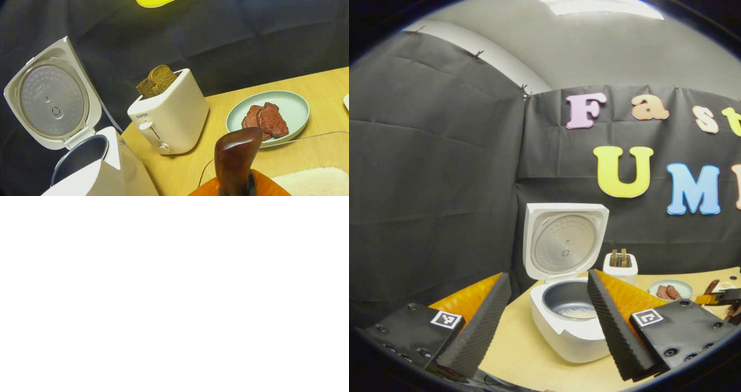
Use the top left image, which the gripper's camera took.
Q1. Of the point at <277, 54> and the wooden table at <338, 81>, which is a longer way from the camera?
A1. The point at <277, 54>

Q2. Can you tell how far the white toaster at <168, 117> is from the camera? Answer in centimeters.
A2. 38.6 cm

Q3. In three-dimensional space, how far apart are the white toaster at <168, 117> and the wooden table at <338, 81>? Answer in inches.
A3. 19.5 in

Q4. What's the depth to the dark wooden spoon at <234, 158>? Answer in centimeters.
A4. 8.7 cm

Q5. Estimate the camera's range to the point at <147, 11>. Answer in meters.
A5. 0.629 m

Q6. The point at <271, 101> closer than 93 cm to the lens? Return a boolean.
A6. True

